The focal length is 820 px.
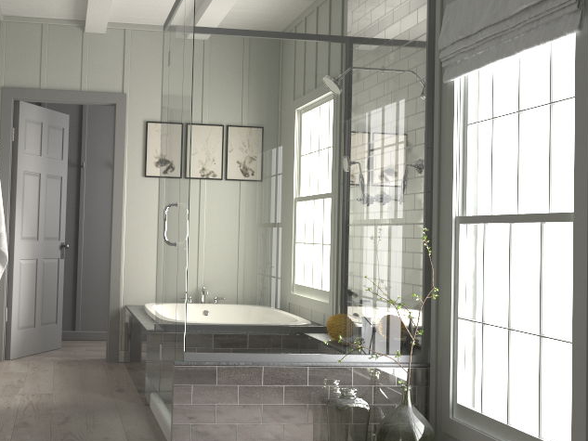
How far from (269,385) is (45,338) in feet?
11.8

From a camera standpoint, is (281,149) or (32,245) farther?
(32,245)

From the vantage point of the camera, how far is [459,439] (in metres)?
3.81

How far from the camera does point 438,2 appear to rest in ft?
13.5

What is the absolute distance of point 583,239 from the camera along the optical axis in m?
2.99

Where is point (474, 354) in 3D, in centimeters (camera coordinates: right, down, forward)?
(77, 58, 375)

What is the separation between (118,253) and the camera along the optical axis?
6.56 metres

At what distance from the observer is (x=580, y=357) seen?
3.00 m

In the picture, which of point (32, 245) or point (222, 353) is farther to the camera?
point (32, 245)

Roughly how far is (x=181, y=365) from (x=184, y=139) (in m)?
1.10

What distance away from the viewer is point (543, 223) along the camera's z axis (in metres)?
3.27

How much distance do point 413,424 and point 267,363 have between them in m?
0.70

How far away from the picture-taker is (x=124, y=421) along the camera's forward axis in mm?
4534

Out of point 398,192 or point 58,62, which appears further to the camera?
point 58,62

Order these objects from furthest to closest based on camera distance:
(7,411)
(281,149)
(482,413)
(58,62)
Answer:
(58,62) → (7,411) → (281,149) → (482,413)

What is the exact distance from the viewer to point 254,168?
3.95 metres

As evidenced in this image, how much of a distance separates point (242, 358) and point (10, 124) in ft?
11.3

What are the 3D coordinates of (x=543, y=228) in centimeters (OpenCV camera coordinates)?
(93, 3, 327)

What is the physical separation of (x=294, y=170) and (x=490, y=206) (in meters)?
0.91

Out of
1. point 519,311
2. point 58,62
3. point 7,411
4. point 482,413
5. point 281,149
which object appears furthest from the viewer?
point 58,62

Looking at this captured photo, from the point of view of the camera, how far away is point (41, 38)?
6.43 meters

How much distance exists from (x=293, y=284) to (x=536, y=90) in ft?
4.57

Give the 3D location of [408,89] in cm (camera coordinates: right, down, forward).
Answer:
(56, -65, 417)
